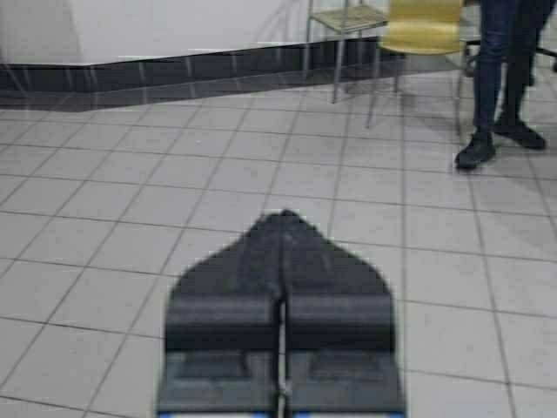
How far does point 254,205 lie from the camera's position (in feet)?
7.084

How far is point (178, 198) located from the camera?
2215 millimetres

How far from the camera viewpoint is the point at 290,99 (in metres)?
2.916

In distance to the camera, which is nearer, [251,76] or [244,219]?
[244,219]

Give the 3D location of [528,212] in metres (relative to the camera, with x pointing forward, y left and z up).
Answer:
(2.073, -0.820, -0.064)

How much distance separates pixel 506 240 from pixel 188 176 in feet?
4.135

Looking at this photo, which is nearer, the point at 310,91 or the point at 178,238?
the point at 178,238

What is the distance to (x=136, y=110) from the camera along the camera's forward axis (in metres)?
2.878

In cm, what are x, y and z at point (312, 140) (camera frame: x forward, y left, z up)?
(255.9, -3.6, 24.4)

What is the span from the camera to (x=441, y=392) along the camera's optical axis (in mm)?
1444

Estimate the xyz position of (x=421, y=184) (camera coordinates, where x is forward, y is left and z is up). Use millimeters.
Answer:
(2240, -461, 42)

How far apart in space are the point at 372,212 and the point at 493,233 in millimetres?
433

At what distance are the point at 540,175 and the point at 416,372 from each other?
1151 mm

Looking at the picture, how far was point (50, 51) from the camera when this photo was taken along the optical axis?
9.646ft

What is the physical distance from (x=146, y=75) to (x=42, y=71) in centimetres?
55.1

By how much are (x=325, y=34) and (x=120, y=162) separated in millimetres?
1360

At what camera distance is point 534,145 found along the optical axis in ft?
7.937

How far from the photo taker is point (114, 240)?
2011mm

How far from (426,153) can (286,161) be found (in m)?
0.598

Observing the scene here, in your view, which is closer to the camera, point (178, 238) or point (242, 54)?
point (178, 238)

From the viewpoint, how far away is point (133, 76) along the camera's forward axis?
303.0cm
